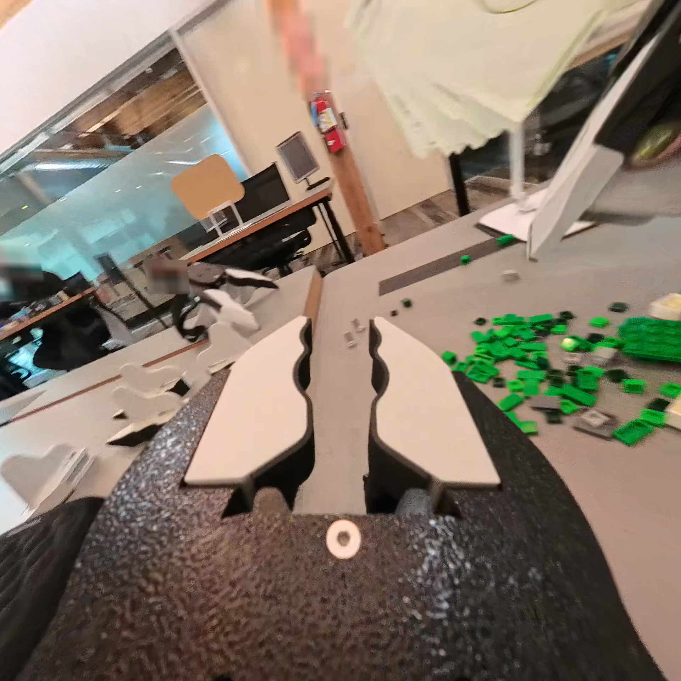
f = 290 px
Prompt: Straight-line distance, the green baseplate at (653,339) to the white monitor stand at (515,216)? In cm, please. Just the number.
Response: 30.2

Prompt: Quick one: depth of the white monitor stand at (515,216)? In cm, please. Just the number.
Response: 40.8

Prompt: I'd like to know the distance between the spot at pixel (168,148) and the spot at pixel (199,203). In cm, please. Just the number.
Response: 254.8

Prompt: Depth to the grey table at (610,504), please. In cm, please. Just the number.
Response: 13.0

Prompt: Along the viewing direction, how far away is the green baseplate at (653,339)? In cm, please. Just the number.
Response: 17.0

